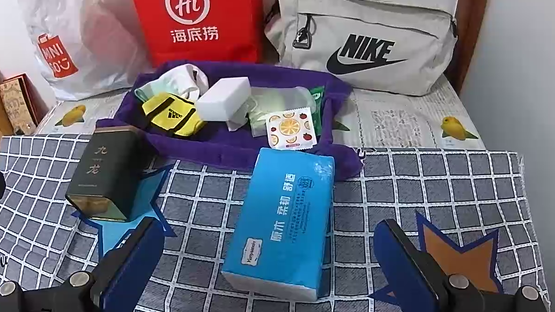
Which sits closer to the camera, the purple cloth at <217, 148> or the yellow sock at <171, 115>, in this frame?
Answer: the purple cloth
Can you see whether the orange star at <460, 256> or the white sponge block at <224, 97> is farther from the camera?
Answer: the white sponge block
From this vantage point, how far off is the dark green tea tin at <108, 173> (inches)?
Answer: 12.2 in
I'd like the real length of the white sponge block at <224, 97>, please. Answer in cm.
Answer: 9.1 cm
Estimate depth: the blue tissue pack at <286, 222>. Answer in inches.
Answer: 10.3 in
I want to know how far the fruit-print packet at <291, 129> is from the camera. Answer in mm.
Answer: 390 mm
